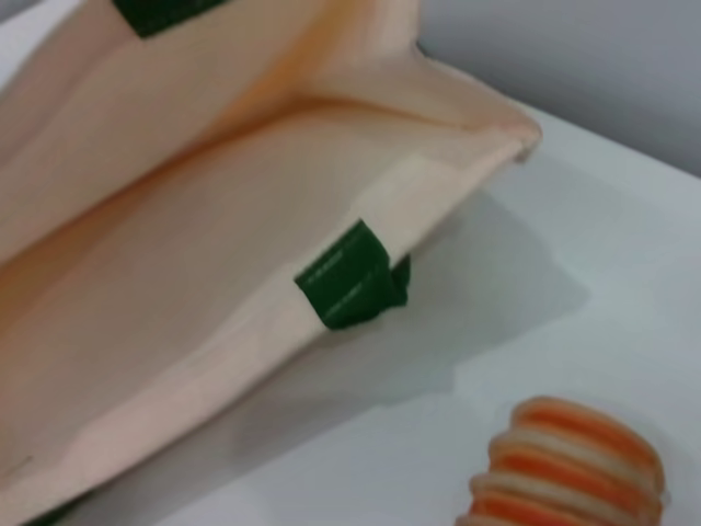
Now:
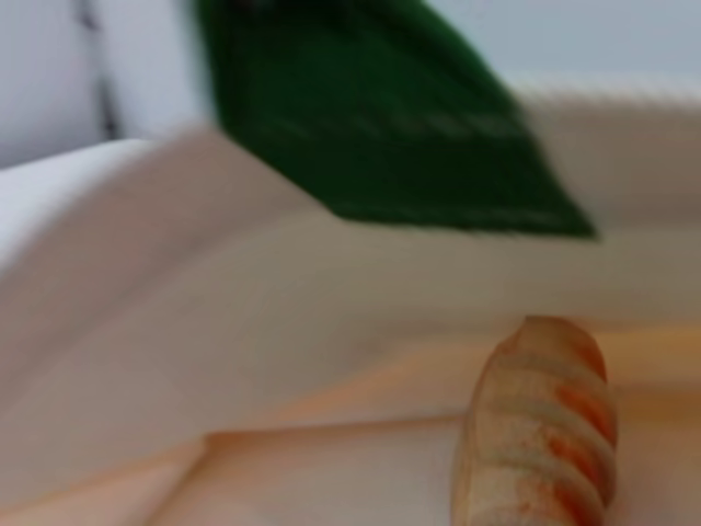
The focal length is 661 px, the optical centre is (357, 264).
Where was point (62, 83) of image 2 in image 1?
out of view
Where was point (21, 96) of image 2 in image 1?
out of view
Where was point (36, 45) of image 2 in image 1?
out of view
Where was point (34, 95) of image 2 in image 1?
out of view
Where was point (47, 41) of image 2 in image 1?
out of view
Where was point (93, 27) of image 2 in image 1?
out of view
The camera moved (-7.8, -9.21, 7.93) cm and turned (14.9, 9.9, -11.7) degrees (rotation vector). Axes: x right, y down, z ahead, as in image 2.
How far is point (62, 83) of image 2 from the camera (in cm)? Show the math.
Match in image 1: out of view, so can't triangulate
Depth by eye ≈ 63.6 cm
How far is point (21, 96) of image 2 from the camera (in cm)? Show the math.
Match in image 1: out of view, so can't triangulate
Depth by eye ≈ 61.4 cm
